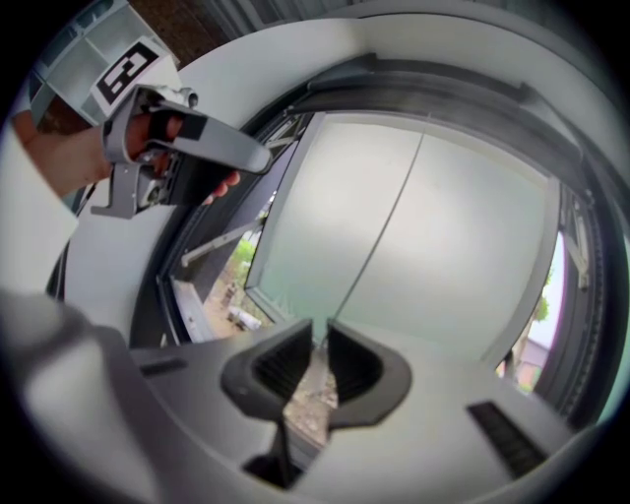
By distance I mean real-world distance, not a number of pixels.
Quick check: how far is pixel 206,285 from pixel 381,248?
63.0 cm.
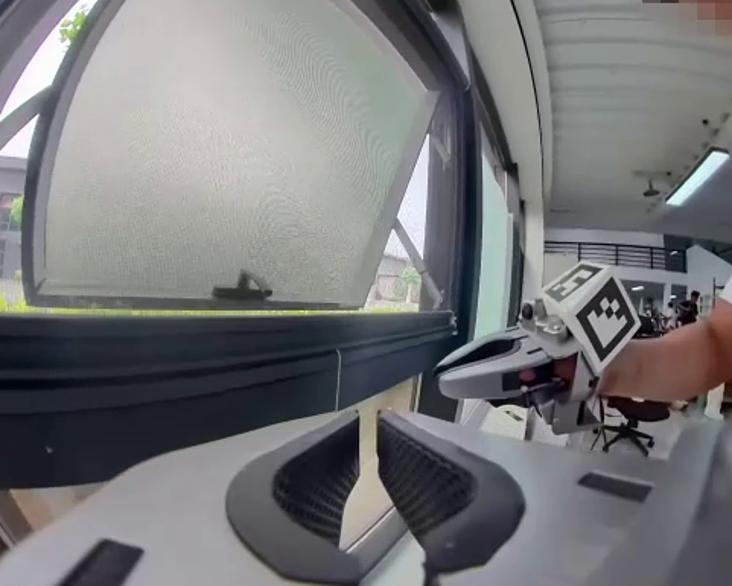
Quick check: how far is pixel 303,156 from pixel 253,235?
20.6 cm.
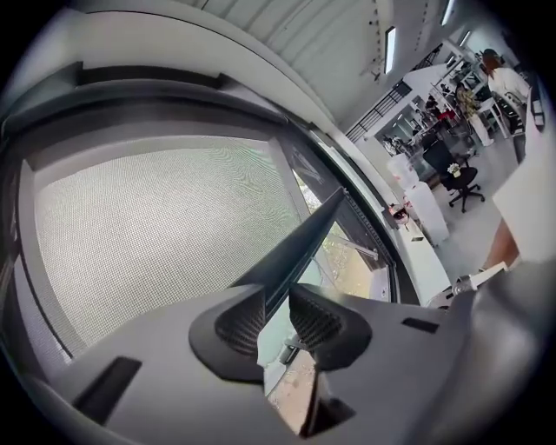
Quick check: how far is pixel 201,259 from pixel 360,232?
56.5 cm.
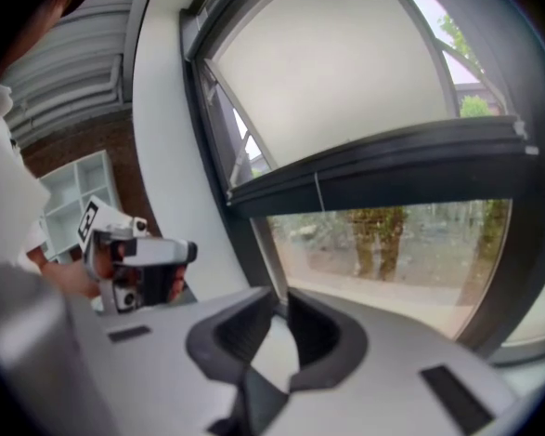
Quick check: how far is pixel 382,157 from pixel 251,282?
69.2 cm.
